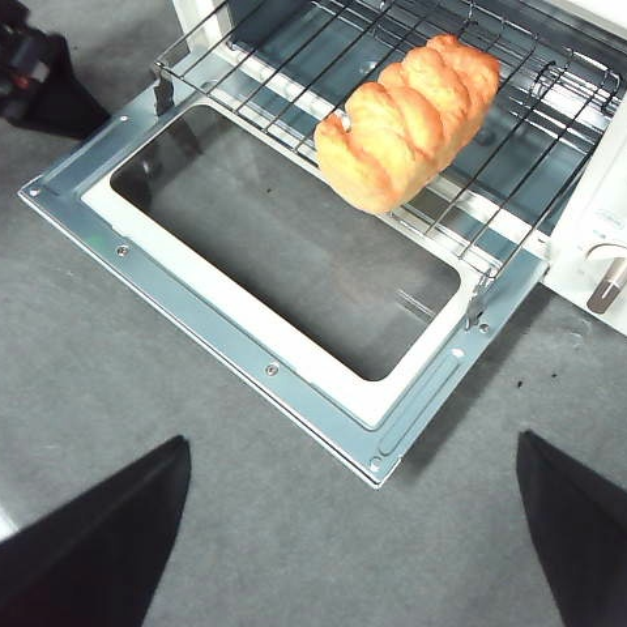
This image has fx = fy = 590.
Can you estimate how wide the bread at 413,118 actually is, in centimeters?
~5.6 cm
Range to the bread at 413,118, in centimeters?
~29.3 cm
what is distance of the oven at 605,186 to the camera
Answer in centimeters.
~26.5 cm
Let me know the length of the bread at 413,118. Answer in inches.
~4.1 in
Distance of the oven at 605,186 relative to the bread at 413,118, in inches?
~3.8 in
